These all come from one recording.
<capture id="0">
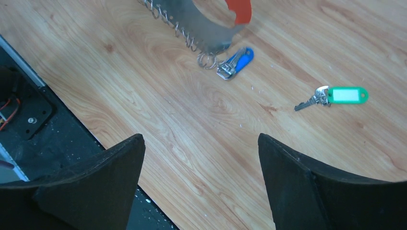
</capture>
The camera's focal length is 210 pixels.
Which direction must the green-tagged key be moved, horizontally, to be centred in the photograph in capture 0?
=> left
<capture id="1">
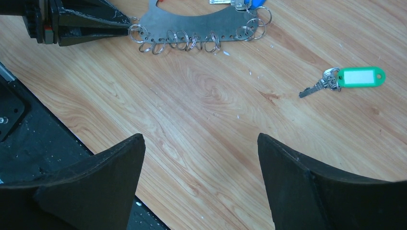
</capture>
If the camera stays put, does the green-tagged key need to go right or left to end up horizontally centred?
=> left
